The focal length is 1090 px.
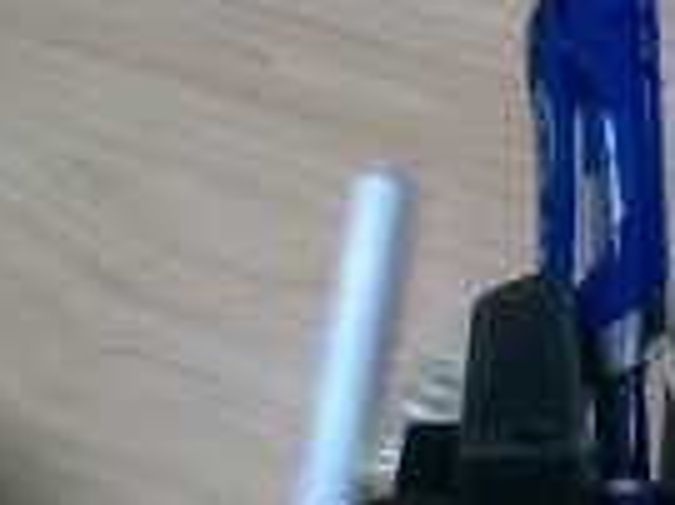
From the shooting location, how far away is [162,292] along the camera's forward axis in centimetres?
28.3

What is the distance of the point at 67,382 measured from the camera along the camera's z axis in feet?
0.89

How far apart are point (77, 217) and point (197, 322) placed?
5.6 centimetres

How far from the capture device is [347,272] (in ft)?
0.85

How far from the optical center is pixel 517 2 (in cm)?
33.1

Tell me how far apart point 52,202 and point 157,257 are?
0.04 metres

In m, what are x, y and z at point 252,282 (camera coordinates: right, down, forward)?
(-0.020, 0.008, 0.278)

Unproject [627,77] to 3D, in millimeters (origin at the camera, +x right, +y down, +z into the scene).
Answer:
(30, -18, 110)

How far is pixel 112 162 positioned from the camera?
0.32 meters

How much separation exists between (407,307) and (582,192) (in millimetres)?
157

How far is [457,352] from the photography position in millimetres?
248

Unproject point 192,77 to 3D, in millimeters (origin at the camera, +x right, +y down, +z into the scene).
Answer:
(-41, -52, 339)

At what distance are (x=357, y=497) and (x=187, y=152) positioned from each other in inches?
5.11

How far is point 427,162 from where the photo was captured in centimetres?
29.2

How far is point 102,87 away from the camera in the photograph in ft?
1.13

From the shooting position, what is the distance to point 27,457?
0.26 meters
